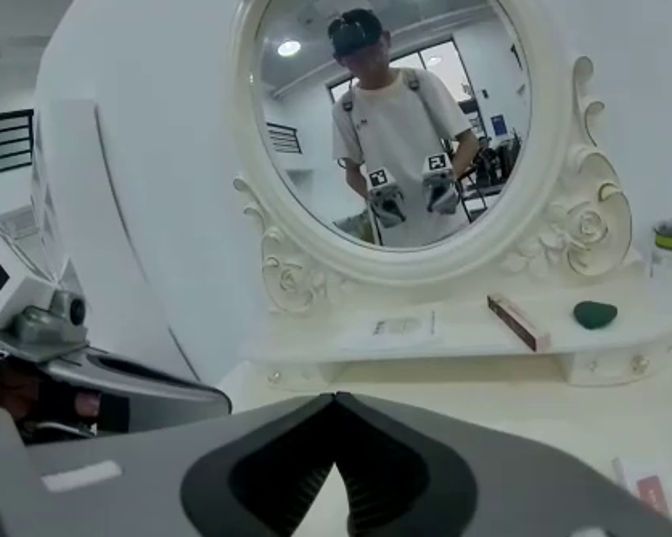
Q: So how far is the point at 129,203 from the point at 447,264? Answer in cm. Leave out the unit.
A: 105.6
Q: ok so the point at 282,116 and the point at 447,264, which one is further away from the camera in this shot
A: point at 282,116
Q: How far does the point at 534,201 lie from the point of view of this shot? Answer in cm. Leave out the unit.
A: 26.3
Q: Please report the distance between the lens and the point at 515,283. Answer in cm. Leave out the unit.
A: 31.8
